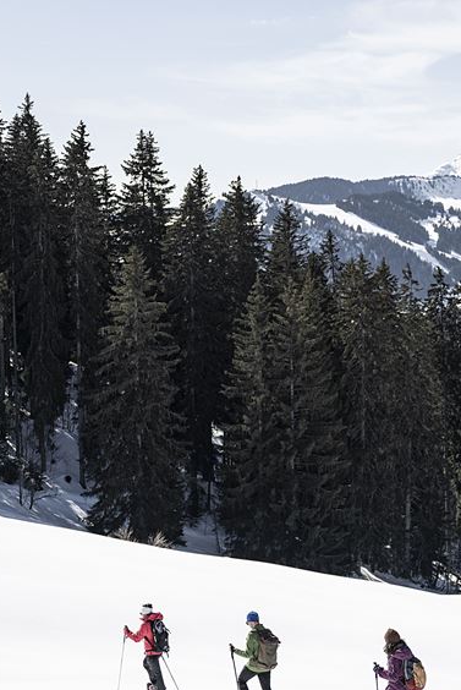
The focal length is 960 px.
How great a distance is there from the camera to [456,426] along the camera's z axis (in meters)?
53.6

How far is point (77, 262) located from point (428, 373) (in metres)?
17.7

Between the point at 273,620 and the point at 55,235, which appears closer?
the point at 273,620

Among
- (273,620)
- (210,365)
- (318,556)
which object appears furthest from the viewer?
(210,365)

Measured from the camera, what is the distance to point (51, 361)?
152ft

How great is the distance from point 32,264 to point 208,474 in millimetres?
13534

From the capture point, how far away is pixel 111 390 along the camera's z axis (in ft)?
131

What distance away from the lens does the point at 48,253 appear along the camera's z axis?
4705 centimetres

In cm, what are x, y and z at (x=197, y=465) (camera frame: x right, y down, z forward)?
(-165, 601, 4769)

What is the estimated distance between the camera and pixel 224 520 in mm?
40805

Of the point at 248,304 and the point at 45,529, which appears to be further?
the point at 248,304

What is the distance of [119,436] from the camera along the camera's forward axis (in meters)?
39.5

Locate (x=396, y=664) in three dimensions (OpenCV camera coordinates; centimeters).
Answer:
(228, 437, 1280)

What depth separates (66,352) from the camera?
157ft

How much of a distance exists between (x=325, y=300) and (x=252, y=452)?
1171 cm

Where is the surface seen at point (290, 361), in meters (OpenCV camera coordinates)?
(2.54, 0.70, 40.65)

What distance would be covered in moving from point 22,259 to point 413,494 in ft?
74.4

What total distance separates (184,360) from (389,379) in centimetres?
991

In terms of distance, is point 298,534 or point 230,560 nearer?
point 230,560

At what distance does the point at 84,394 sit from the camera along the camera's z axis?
1753 inches

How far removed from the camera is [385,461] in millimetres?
44024

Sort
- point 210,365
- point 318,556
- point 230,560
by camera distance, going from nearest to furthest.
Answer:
1. point 230,560
2. point 318,556
3. point 210,365

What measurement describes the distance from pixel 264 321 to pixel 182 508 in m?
8.78
